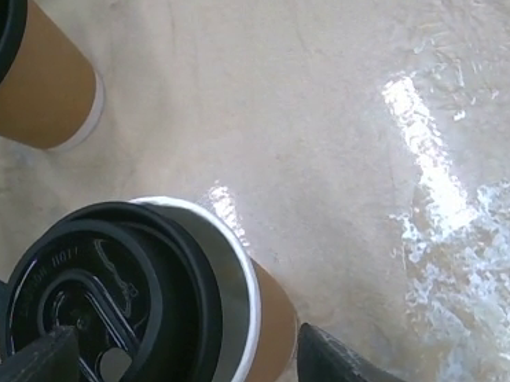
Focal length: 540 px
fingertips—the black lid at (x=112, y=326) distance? 34 mm
